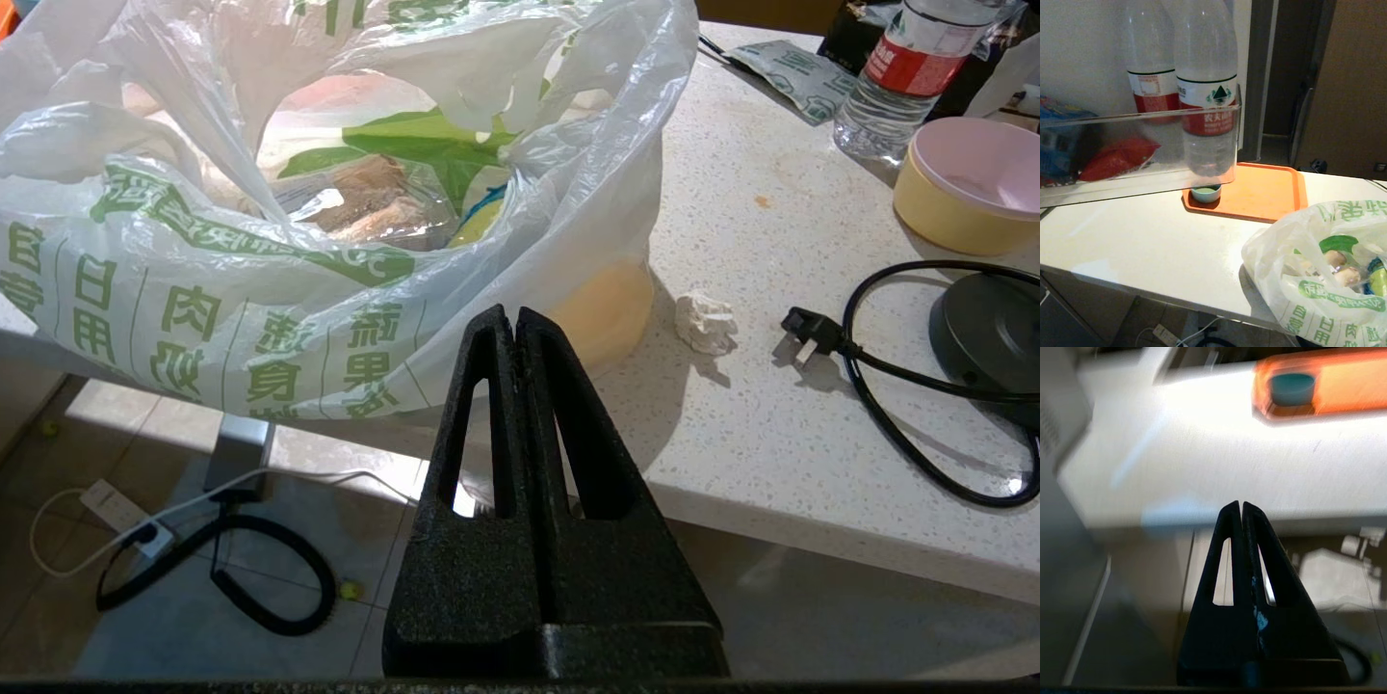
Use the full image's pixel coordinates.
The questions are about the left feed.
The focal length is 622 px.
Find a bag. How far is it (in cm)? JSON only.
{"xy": [226, 241], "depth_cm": 33.1}
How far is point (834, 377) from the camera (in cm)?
40.3
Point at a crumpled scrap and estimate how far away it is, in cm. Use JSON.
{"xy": [703, 321], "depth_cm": 41.4}
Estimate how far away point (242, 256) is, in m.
0.322
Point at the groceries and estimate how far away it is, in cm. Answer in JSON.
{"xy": [381, 193], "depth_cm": 46.2}
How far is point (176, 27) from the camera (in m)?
0.363
